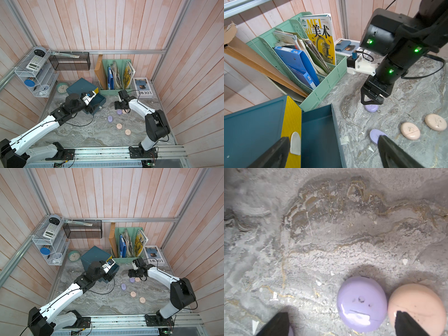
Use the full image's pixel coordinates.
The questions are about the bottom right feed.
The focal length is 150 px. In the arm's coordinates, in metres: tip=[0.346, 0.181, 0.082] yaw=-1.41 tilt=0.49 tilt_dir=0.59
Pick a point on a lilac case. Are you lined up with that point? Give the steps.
Lilac case: pixel (362, 303)
Spot straight below the gripper: (356, 288)
Error right in the image ≈ 0.006 m
Error up in the image ≈ -0.012 m
Image right, in the arm's axes = (cos(yaw), sin(yaw)) = (cos(-1.41), sin(-1.41)) = (0.160, -0.987)
Image up, in the arm's axes = (-sin(yaw), cos(yaw)) = (0.987, 0.160)
Move = error right * image right + error up * image up = 0.006 * (0.160, -0.987) + (-0.012) * (0.987, 0.160) = (-0.011, -0.008) m
Goal = tip + move = (0.346, 0.181) + (-0.011, -0.008) = (0.335, 0.173) m
Length of the move = sqrt((-0.011)^2 + (-0.008)^2) = 0.014 m
Lined up (within 0.02 m)? 0.014 < 0.02, so yes
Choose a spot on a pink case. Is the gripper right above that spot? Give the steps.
Pink case: pixel (425, 306)
Spot straight below the gripper: (356, 288)
Error right in the image ≈ 0.060 m
Error up in the image ≈ -0.009 m
Image right, in the arm's axes = (cos(yaw), sin(yaw)) = (cos(-1.41), sin(-1.41)) = (0.160, -0.987)
Image up, in the arm's axes = (-sin(yaw), cos(yaw)) = (0.987, 0.160)
Move = error right * image right + error up * image up = 0.060 * (0.160, -0.987) + (-0.009) * (0.987, 0.160) = (0.001, -0.061) m
Goal = tip + move = (0.346, 0.181) + (0.001, -0.061) = (0.347, 0.120) m
Length of the move = sqrt(0.001^2 + (-0.061)^2) = 0.061 m
Lined up (within 0.02 m)? 0.061 >= 0.02, so no
